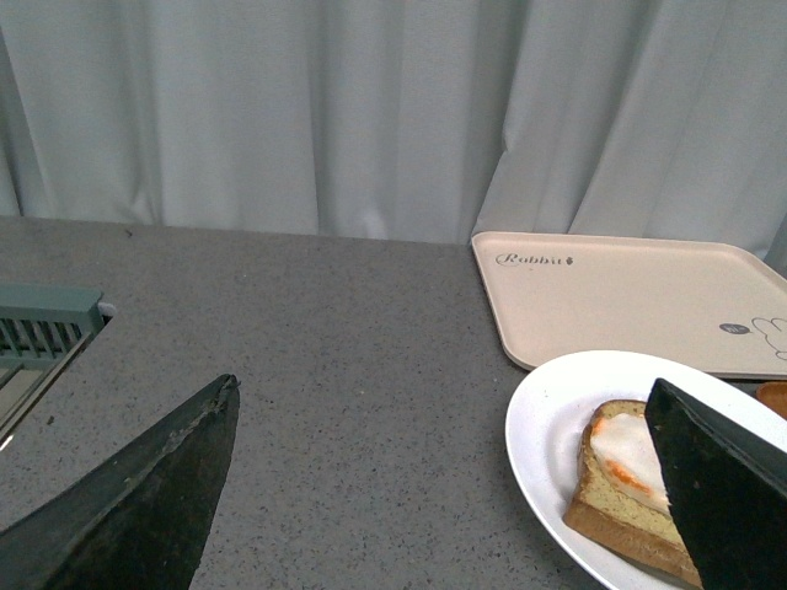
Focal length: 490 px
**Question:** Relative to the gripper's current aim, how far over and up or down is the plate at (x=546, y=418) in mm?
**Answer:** right 107 millimeters, down 197 millimeters

